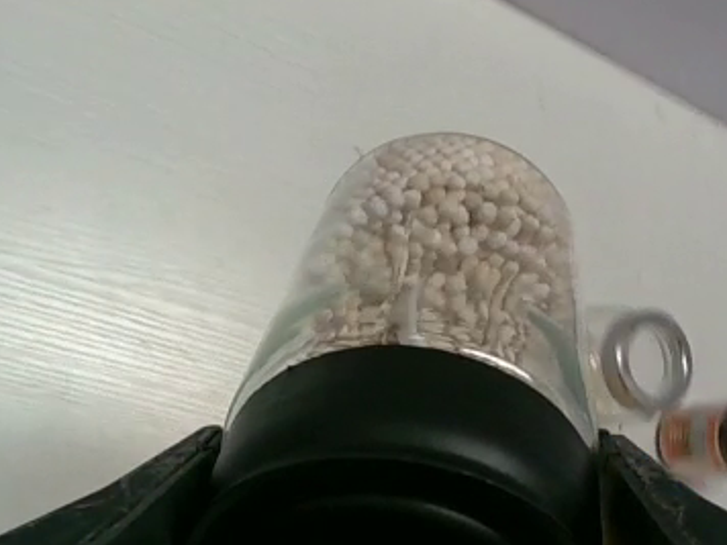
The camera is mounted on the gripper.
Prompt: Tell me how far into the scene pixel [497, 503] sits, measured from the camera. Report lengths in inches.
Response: 4.1 inches, roughly.

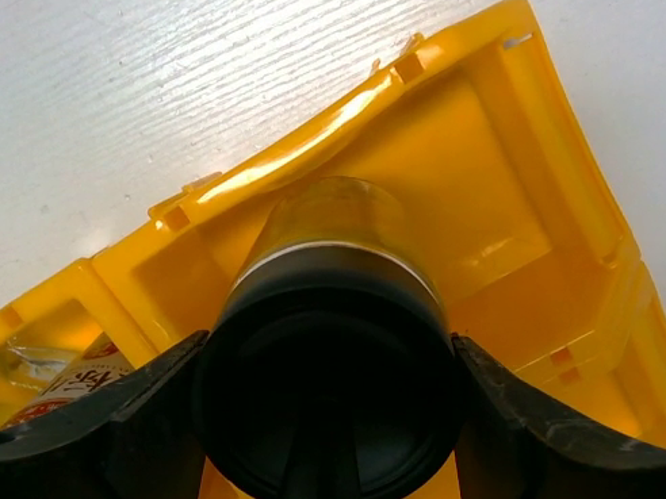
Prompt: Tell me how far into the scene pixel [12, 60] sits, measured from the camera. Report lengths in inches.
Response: 9.5 inches, roughly.

